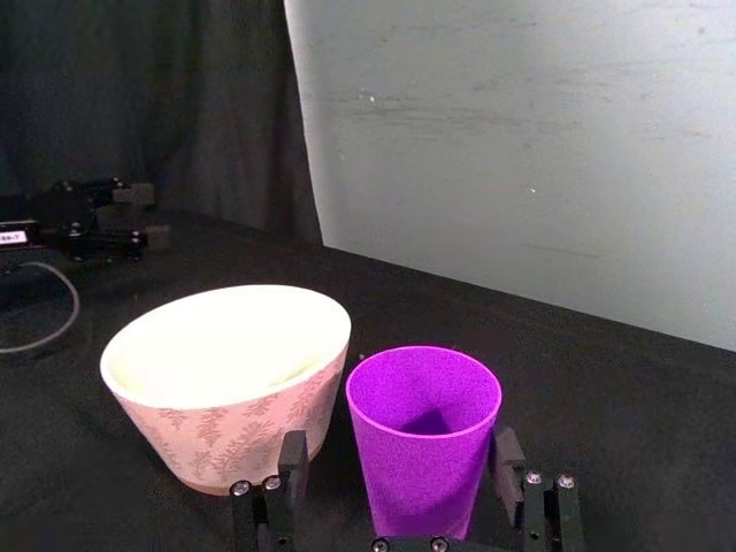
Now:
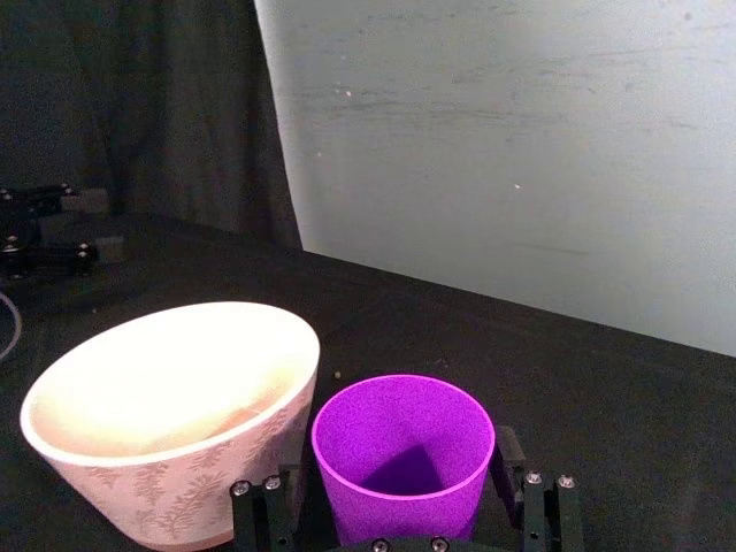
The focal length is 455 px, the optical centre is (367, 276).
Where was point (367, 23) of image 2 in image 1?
[391, 32]
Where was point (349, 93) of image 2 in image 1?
[372, 99]
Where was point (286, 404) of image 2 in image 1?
[324, 367]
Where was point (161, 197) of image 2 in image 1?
[191, 194]
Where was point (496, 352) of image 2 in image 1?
[507, 341]
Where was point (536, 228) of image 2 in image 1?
[550, 231]
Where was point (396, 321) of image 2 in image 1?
[414, 312]
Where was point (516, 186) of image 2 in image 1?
[532, 190]
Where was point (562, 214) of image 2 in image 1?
[576, 218]
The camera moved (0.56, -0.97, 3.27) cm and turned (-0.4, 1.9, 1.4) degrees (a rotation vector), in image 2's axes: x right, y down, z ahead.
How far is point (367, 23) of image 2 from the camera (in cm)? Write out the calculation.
Match in image 1: (391, 32)
Lens distortion: small
Without the rotation = (391, 32) rotated by (0.4, -1.9, -1.4) degrees = (370, 28)
Parallax in y = 28 − 23 = 5 px, too small to triangulate
Depth by eye ≈ 74.0 cm
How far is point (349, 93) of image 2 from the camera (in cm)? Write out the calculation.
Match in image 1: (372, 99)
Lens distortion: small
Without the rotation = (372, 99) rotated by (0.4, -1.9, -1.4) degrees = (353, 95)
Parallax in x = 353 − 349 = 4 px, too small to triangulate
Depth by eye ≈ 80.9 cm
